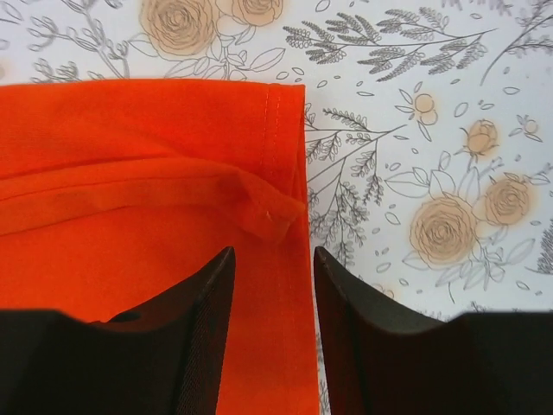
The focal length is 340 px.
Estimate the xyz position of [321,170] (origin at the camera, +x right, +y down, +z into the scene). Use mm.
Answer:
(24, -22, 183)

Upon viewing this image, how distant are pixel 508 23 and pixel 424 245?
12.9 cm

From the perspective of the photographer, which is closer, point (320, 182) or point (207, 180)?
point (207, 180)

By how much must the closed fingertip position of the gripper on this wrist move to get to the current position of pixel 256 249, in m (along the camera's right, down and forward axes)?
(-0.009, 0.001, 0.029)

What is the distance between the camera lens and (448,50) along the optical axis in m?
0.182

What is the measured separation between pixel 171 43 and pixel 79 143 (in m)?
0.068

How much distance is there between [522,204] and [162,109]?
203 mm

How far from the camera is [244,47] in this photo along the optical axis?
0.572ft

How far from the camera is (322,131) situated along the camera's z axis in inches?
7.12

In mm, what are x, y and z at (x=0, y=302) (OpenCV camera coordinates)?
(-144, 47, 175)

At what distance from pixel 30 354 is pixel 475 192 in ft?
0.685

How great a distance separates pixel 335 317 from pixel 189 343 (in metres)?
0.039

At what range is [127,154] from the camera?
163 mm

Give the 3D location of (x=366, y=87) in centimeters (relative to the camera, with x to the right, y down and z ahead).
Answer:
(4.8, -6.6, 18.0)

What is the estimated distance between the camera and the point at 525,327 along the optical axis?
3.3 cm

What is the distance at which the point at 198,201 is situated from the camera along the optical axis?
160 millimetres

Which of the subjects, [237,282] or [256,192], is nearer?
[256,192]

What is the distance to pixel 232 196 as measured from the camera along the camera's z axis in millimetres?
159

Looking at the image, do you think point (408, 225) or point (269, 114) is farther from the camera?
point (408, 225)

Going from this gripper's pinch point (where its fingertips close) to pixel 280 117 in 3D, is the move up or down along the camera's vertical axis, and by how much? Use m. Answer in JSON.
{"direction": "up", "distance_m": 0.065}

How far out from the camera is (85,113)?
161 millimetres

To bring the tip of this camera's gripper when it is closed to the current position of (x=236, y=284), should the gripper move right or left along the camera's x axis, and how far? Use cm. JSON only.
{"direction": "left", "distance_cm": 2.0}

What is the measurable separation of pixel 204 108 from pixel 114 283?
102 mm

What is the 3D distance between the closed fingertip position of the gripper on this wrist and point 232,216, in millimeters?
34

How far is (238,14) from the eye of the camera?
0.173m
